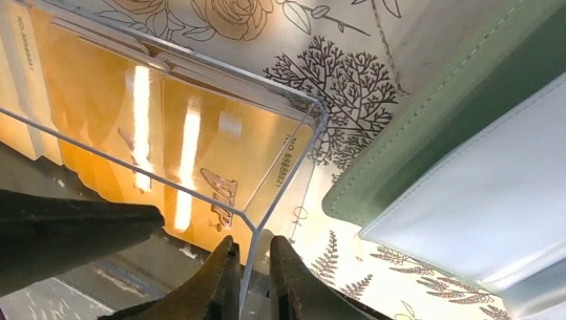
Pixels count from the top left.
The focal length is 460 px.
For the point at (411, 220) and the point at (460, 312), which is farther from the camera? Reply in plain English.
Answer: The point at (460, 312) is the more distant one.
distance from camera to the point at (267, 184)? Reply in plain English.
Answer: I'd say 17.4 centimeters.
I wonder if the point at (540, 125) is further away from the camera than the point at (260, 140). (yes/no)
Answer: no
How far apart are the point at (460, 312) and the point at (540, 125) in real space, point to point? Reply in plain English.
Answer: I get 11.2 centimeters.
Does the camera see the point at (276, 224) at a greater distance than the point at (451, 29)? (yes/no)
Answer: yes
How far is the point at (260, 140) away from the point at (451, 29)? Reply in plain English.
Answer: About 7.0 centimeters.
